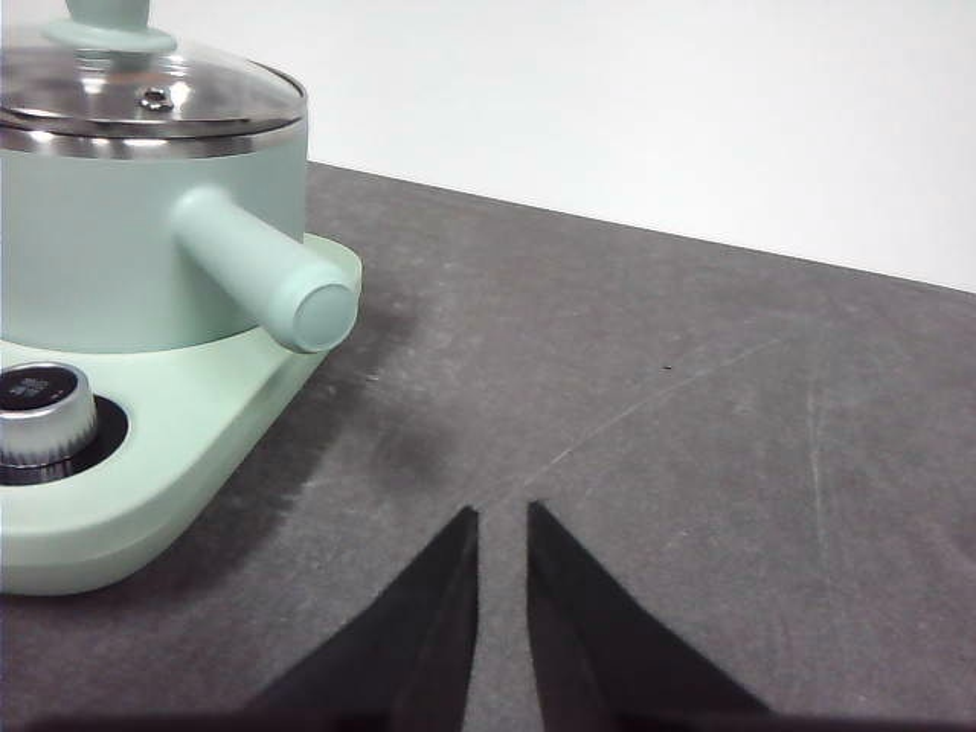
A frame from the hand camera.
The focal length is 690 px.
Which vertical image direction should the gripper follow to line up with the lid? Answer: up
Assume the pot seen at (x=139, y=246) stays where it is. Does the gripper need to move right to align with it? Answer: no
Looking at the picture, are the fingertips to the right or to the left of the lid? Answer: right
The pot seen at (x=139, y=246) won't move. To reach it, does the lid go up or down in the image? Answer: down
